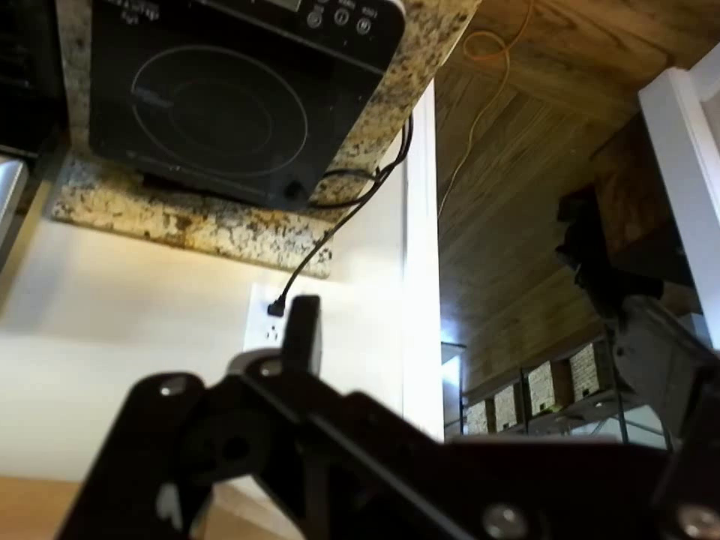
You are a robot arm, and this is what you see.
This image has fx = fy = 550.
Depth-wise, the black portable cooktop seen at column 216, row 113 or pixel column 623, row 171: which comes first?
[A] the black portable cooktop seen at column 216, row 113
[B] pixel column 623, row 171
Answer: A
Depth-wise, pixel column 574, row 132 or pixel column 505, row 360: which comes first?
[A] pixel column 574, row 132
[B] pixel column 505, row 360
Answer: A
Depth-wise, pixel column 421, row 140 or pixel column 72, row 276: which comes first?
[A] pixel column 72, row 276
[B] pixel column 421, row 140
Answer: A
